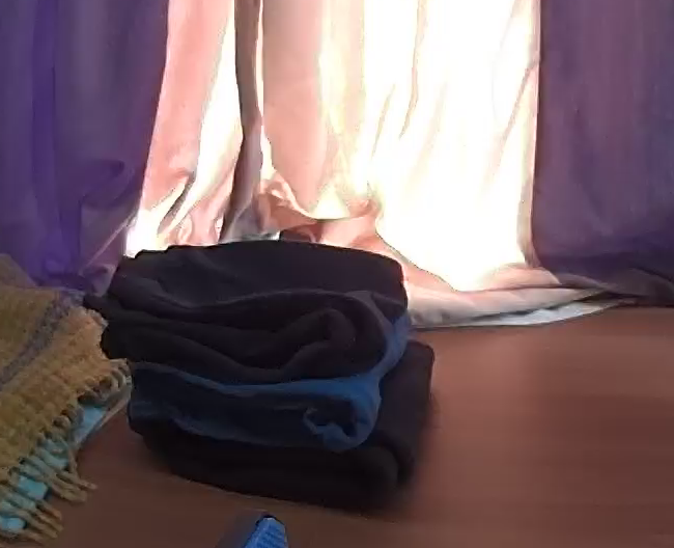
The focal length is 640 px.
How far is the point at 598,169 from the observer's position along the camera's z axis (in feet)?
2.097

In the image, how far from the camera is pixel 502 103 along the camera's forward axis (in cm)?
66.5

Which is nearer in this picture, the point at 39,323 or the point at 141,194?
the point at 39,323

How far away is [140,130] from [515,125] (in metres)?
0.460

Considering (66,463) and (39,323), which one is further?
(39,323)

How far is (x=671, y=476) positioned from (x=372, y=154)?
0.448m

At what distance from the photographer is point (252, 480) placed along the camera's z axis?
1.631ft

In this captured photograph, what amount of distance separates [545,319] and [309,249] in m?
0.304

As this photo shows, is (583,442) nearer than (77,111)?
Yes

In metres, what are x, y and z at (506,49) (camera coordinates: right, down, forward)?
(0.170, -0.244, 0.641)

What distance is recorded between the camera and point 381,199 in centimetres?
71.0

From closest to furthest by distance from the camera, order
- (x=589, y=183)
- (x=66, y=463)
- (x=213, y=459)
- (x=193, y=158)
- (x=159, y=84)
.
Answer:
1. (x=213, y=459)
2. (x=66, y=463)
3. (x=589, y=183)
4. (x=159, y=84)
5. (x=193, y=158)

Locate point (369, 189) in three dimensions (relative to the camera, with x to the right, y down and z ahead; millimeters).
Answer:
(35, -93, 710)

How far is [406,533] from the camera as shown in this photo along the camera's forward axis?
42.9 centimetres

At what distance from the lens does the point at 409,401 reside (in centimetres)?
51.6

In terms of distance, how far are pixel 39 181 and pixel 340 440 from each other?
66.5 cm

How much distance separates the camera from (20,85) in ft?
2.611

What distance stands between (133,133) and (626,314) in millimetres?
648

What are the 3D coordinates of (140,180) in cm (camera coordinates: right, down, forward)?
(-26.1, -12.3, 80.6)

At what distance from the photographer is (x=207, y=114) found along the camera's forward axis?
760 mm

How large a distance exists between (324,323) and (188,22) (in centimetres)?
42.6

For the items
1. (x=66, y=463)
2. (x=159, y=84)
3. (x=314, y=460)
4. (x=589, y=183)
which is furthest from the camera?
(x=159, y=84)

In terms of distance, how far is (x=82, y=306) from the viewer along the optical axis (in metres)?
0.769
